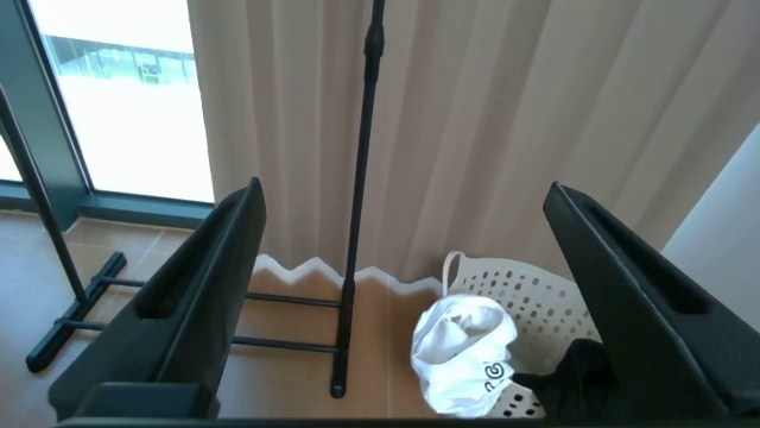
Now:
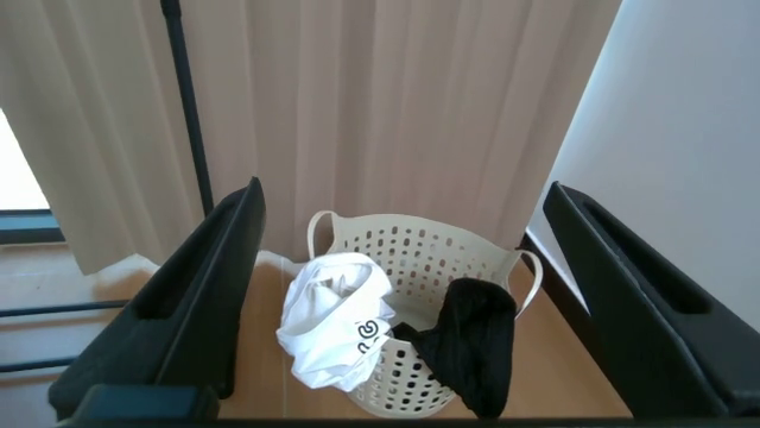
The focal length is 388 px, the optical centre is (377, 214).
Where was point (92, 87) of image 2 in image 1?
[273, 117]
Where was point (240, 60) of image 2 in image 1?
[397, 106]
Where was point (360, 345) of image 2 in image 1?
[487, 384]
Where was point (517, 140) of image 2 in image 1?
[636, 204]
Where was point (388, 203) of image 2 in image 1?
[498, 245]
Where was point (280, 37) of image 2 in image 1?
[437, 92]
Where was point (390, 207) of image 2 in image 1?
[498, 248]
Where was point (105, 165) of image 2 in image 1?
[263, 178]
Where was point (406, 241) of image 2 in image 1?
[518, 286]
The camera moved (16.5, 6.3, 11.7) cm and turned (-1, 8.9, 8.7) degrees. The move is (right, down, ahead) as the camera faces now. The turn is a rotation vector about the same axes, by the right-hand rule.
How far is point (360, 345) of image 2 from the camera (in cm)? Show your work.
Same point in image 1: (487, 384)
Lens distortion: small
With the camera's turn undone = (487, 384) rotated by (1, -8.9, -8.7) degrees = (446, 357)
Parallax in x = 446 - 360 = 86 px
Pixels from centre = 446 - 377 = 69 px
Depth = (focal length * move right - pixels from centre * move ahead) / parallax = (388 * 16.5 - 69 * 11.7) / 86 = (6402 - 807.3) / 86 = 5594.7 / 86 = 65.1 cm
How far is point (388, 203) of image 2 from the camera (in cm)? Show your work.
Same point in image 1: (498, 245)
Lens distortion: small
With the camera's turn undone = (498, 245) rotated by (1, -8.9, -8.7) degrees = (437, 224)
Parallax in x = 437 - 388 = 49 px
Pixels from centre = 437 - 377 = 60 px
Depth = (focal length * move right - pixels from centre * move ahead) / parallax = (388 * 16.5 - 60 * 11.7) / 49 = (6402 - 702) / 49 = 5700 / 49 = 116.3 cm
